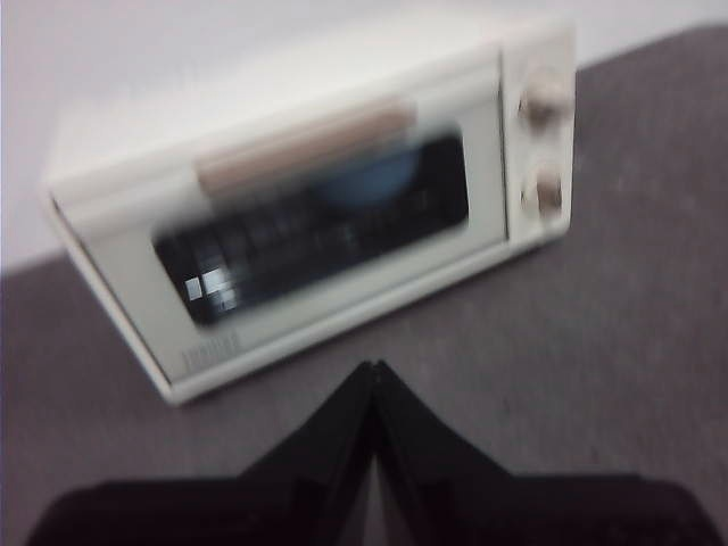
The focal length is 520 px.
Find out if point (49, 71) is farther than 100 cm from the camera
Nope.
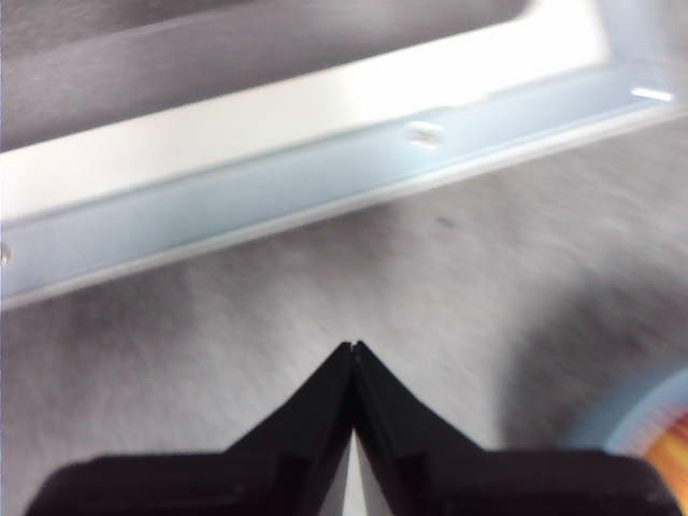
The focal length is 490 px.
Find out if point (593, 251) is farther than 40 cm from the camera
Nope.
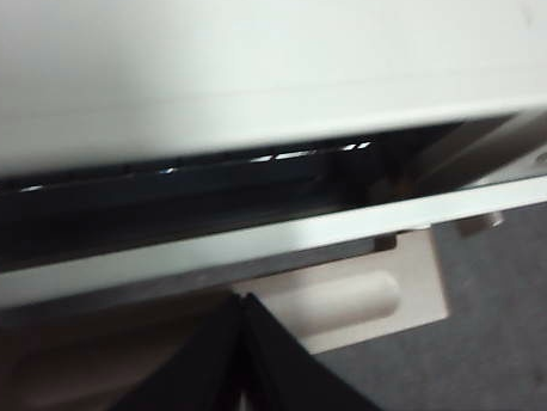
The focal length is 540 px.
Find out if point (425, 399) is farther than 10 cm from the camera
Yep.
